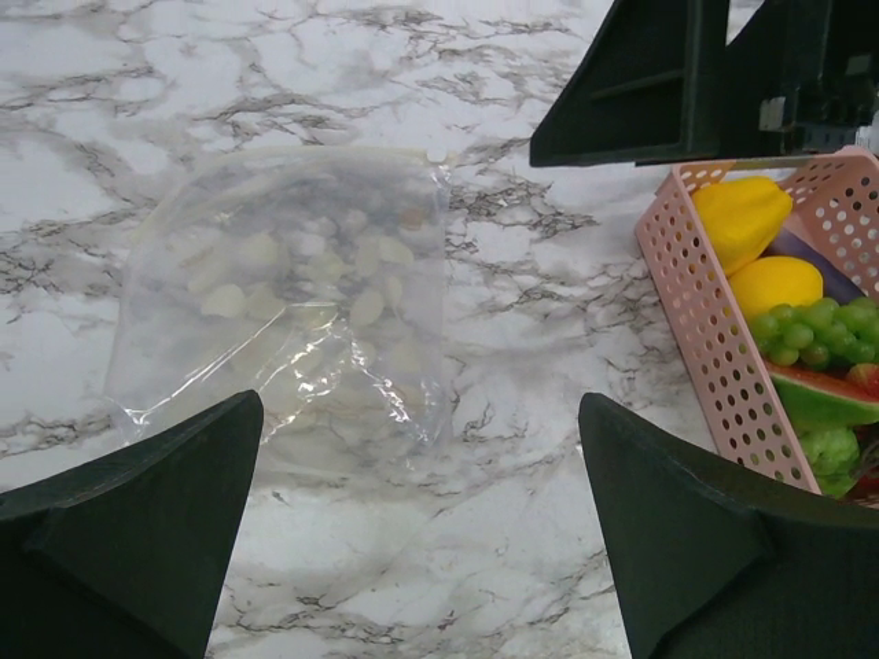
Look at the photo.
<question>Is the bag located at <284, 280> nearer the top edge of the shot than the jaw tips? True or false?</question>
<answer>True</answer>
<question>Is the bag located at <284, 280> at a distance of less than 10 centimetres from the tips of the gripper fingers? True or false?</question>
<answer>False</answer>
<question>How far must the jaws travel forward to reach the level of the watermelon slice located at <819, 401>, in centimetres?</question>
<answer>Approximately 10.4 centimetres</answer>
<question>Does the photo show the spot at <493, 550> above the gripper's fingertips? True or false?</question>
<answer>False</answer>
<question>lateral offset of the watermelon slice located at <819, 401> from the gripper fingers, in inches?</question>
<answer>Right: 9.7 inches</answer>
